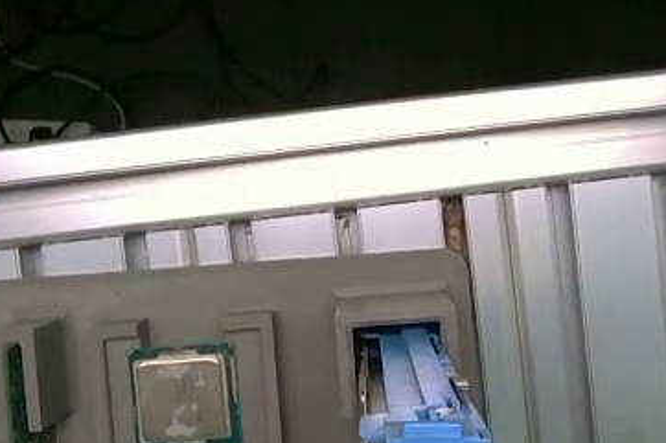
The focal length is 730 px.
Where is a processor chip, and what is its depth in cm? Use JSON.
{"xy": [183, 385], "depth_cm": 25.1}
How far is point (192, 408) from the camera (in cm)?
25.2
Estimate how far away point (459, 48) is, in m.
1.096
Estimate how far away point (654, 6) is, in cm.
110.0
